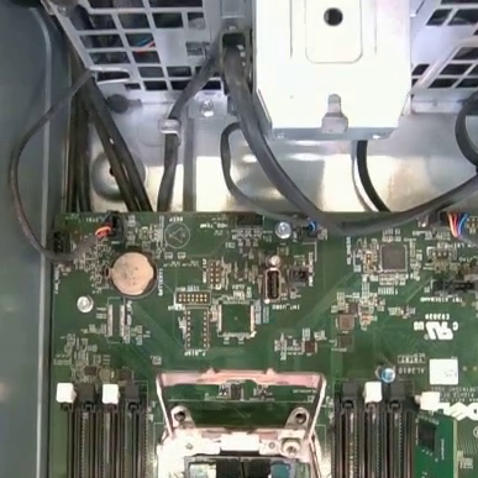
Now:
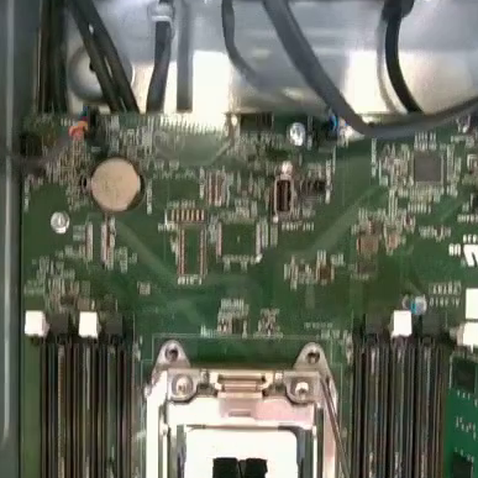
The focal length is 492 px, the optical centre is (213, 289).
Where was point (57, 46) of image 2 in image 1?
[82, 153]
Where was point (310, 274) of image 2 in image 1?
[297, 348]
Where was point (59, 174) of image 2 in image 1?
[85, 264]
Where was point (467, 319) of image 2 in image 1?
[431, 384]
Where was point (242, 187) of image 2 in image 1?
[239, 274]
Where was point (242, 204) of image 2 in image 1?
[239, 288]
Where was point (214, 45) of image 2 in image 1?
[215, 151]
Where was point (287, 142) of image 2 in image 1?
[275, 236]
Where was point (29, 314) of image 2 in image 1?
[60, 385]
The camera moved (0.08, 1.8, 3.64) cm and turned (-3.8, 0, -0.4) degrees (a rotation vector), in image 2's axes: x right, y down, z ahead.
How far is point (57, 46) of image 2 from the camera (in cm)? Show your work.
Same point in image 1: (82, 153)
Lens distortion: small
With the camera's turn undone = (82, 153) rotated by (3.8, 0, 0.4) degrees = (80, 116)
Shift in y = 116 - 46 = 70 px
Pixels from centre = 116 - 289 = -173 px
Depth = (focal length * move down - pixels from centre * move ahead) / shift = (492 * 1.8 - (-173) * 3.64) / 70 = (885.6 - (-629.72)) / 70 = 1515.32 / 70 = 21.6 cm
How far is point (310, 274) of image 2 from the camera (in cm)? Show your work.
Same point in image 1: (297, 348)
Lens distortion: small
With the camera's turn undone = (297, 348) rotated by (3.8, 0, 0.4) degrees = (296, 316)
Shift in y = 316 - 274 = 42 px
Pixels from centre = 316 - 289 = 27 px
Depth = (focal length * move down - pixels from centre * move ahead) / shift = (492 * 1.8 - 27 * 3.64) / 42 = (885.6 - 98.28) / 42 = 787.32 / 42 = 18.7 cm
